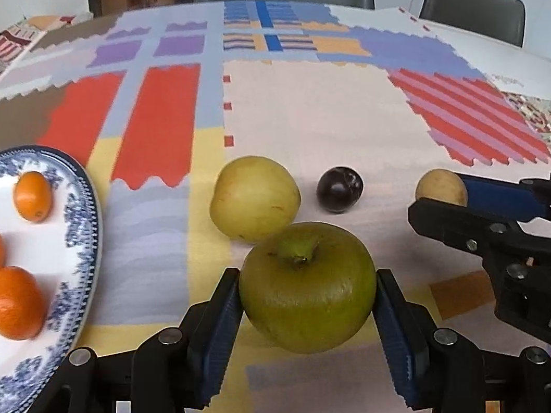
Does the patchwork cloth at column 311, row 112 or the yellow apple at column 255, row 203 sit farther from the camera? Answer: the patchwork cloth
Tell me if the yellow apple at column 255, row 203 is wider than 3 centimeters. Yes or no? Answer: yes
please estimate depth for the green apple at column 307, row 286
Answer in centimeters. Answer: approximately 9.3 centimeters
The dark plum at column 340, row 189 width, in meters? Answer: approximately 0.031 meters
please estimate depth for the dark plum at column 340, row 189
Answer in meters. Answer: approximately 0.191 meters
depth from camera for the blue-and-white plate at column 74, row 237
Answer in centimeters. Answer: approximately 15.3 centimeters
